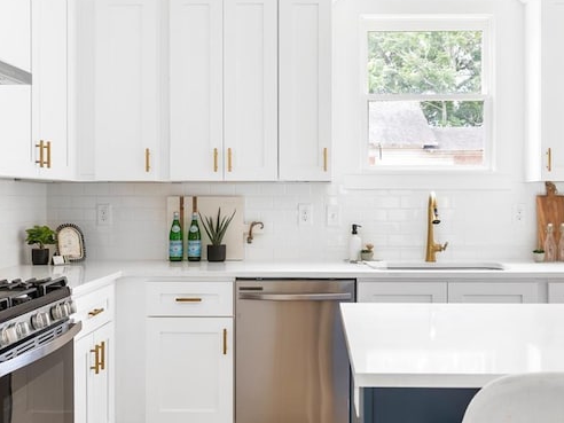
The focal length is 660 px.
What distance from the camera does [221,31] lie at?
3636 millimetres

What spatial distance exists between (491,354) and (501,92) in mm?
2787

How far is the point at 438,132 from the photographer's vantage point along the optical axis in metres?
4.05

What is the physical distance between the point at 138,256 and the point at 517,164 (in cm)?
236

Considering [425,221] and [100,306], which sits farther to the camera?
[425,221]

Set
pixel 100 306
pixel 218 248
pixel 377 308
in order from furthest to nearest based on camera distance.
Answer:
pixel 218 248, pixel 100 306, pixel 377 308

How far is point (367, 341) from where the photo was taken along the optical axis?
166 centimetres

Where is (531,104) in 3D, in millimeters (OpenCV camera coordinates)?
(1453, -621, 3793)

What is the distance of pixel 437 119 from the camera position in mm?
4059

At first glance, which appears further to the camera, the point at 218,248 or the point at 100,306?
the point at 218,248

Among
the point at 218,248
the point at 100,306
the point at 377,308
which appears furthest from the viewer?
the point at 218,248

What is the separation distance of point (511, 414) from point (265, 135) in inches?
106

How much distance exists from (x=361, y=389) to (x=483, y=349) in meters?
0.31

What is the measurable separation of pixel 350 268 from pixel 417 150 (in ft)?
3.39

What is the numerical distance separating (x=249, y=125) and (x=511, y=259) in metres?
1.78

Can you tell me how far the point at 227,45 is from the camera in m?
3.63

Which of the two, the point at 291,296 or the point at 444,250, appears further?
the point at 444,250

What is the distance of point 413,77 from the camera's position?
406 cm

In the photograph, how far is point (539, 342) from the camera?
64.2 inches

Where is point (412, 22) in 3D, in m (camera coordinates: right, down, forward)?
(0.80, -1.17, 4.04)

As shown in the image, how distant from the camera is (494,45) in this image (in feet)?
12.9

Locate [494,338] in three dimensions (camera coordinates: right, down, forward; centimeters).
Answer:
(55, 33, 168)

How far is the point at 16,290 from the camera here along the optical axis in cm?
244
